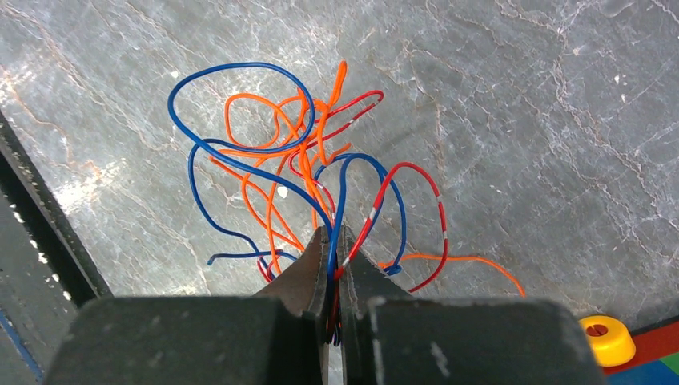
Of pixel [321, 284] and pixel [296, 33], the camera is closer to pixel [321, 284].
The vector from pixel [517, 82] to pixel [127, 50] has a length of 9 in.
The image puts pixel [593, 98] at a depth of 7 in.
Between pixel [116, 155] and pixel [517, 82], the greater distance from the camera belongs to pixel [116, 155].
Measured from the camera, pixel [127, 50] is 8 in away.
